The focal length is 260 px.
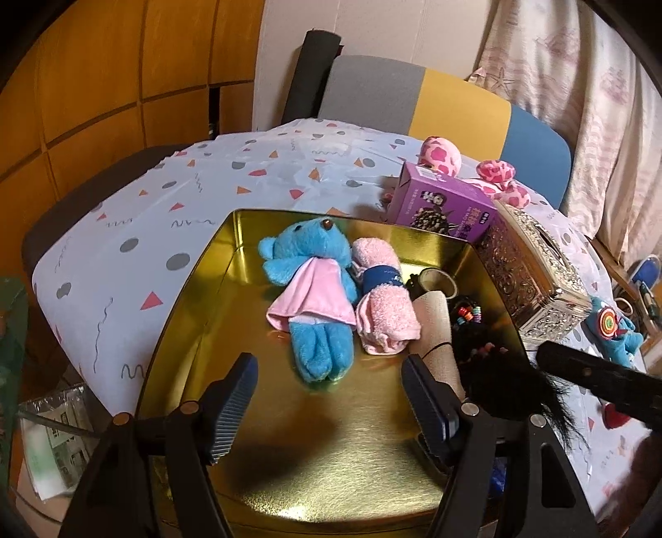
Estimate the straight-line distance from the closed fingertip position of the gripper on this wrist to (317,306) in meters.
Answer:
0.067

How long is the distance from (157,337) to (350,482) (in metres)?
0.201

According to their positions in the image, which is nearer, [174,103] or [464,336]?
[464,336]

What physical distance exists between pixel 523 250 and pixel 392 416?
0.699ft

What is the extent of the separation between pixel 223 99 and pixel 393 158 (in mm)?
930

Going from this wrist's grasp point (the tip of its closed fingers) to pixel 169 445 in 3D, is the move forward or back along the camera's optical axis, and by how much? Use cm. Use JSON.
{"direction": "back", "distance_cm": 7.9}

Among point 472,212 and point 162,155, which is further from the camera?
point 162,155

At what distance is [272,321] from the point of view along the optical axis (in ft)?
0.682

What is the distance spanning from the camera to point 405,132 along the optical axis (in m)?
0.813

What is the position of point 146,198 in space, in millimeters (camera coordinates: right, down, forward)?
(-328, -163, 351)

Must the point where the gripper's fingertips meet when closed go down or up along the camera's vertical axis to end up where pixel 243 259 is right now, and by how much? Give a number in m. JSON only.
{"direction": "up", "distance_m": 0.067}

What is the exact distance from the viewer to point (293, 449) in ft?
0.495

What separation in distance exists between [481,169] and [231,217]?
0.393 m

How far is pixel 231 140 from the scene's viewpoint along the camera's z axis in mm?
568

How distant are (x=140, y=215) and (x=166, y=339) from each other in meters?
0.301

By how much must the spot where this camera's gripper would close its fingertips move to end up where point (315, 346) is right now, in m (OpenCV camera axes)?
(-0.009, 0.006, 0.048)

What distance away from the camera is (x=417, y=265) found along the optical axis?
0.296 m

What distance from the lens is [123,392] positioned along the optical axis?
0.149 meters

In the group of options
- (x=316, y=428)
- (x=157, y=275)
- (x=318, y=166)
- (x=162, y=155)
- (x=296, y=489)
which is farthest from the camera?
(x=162, y=155)

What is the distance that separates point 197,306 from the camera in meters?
0.192

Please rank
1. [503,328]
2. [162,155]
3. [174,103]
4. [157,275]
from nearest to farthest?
[503,328] → [157,275] → [162,155] → [174,103]

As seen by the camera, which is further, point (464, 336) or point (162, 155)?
point (162, 155)

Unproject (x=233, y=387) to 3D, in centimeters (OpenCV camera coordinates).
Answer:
(-3.5, 3.6, 8.5)

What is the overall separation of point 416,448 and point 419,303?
0.409ft

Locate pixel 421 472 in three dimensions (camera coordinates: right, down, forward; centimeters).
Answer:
(6.9, 13.7, 14.4)

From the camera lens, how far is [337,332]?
0.622 ft

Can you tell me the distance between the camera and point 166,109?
2.088 ft
